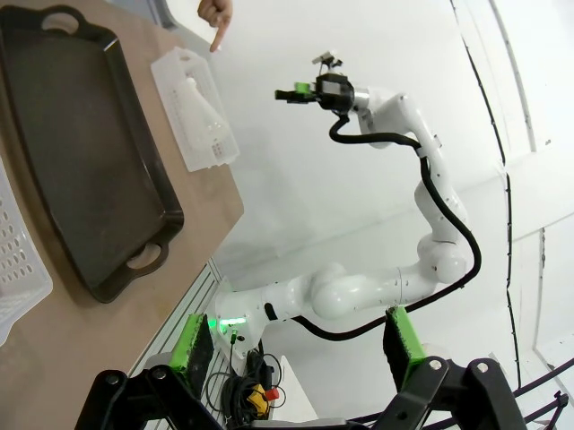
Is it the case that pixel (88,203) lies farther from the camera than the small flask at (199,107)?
no
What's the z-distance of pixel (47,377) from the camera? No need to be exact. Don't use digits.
twenty-three centimetres
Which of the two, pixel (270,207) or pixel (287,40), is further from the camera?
pixel (270,207)
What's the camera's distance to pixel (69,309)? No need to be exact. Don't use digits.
twenty-nine centimetres
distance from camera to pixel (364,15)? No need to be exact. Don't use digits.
one hundred thirty-seven centimetres
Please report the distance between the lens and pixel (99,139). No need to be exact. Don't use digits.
forty-two centimetres
